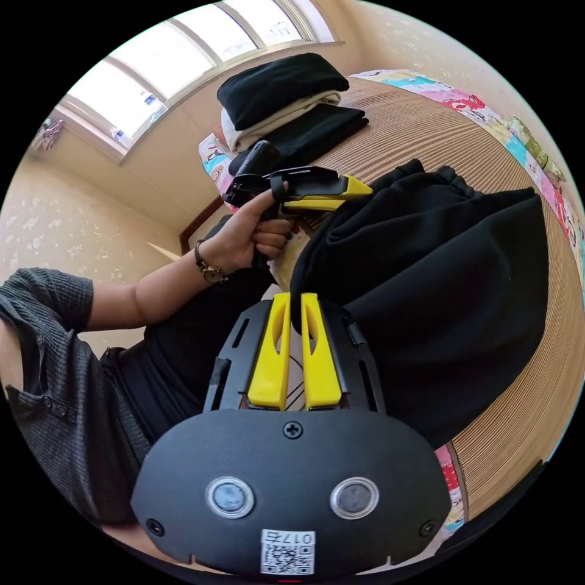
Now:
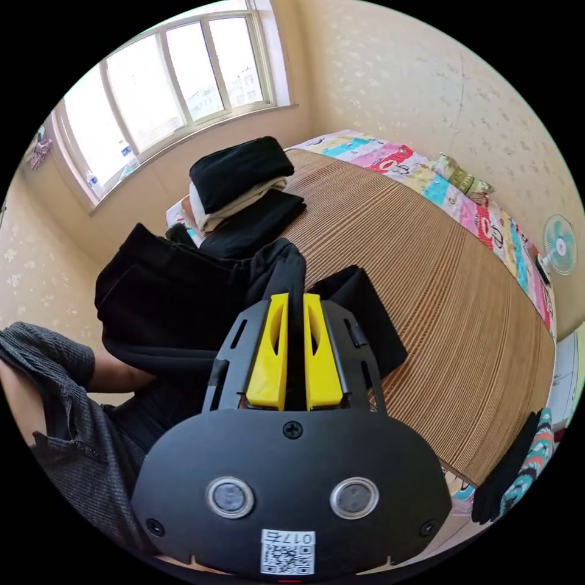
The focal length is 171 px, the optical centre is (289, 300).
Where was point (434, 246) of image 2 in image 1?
out of view
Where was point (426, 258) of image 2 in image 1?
out of view
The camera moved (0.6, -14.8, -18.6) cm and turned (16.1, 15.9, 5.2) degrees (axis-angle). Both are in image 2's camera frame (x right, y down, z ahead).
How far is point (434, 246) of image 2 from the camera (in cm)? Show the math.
Same point in image 1: out of view, so can't triangulate
Estimated depth ≈ 56.1 cm
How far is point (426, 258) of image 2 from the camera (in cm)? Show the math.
Same point in image 1: out of view, so can't triangulate
Estimated depth ≈ 53.7 cm
